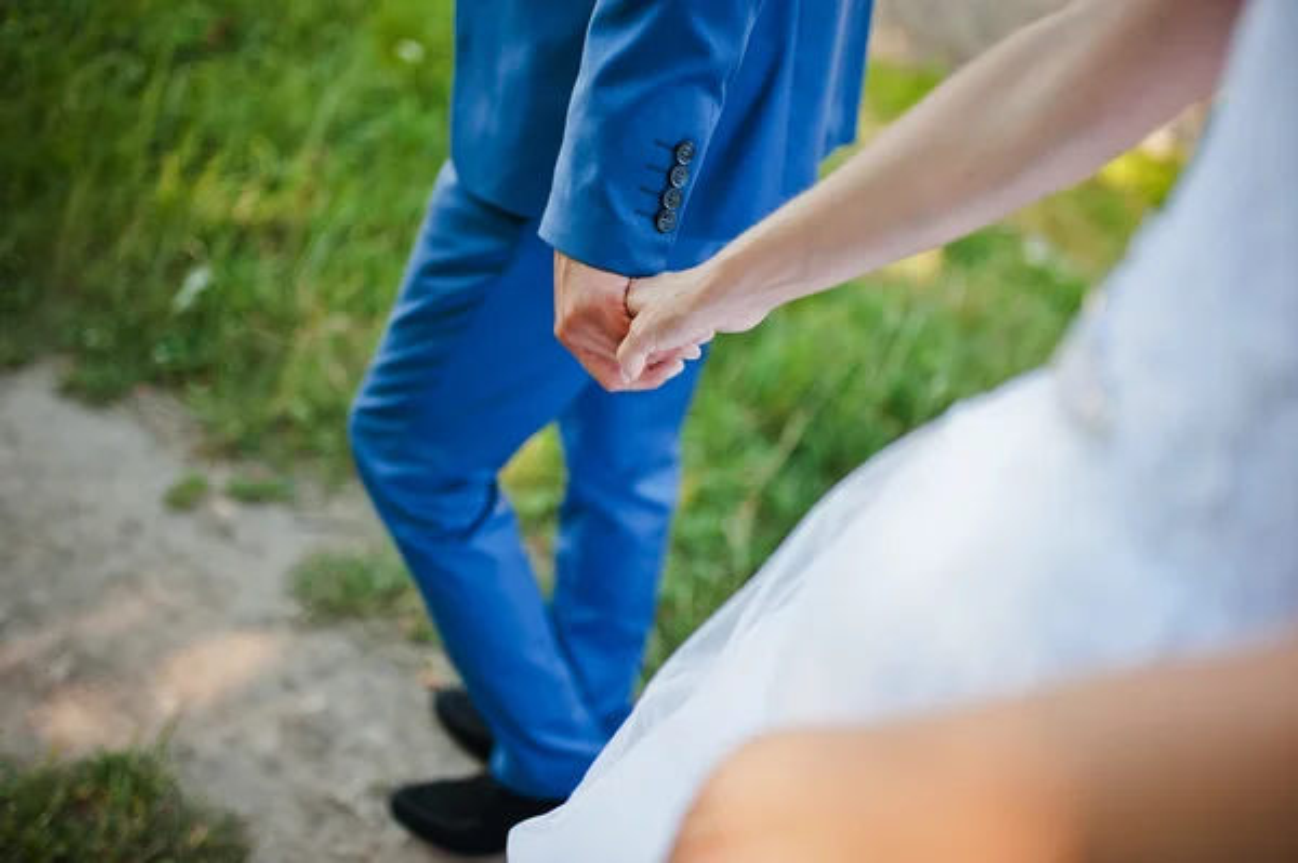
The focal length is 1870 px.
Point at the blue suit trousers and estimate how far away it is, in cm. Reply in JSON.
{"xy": [459, 505], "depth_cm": 204.1}
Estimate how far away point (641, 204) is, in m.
1.75
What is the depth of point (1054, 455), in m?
1.28
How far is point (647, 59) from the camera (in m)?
1.70
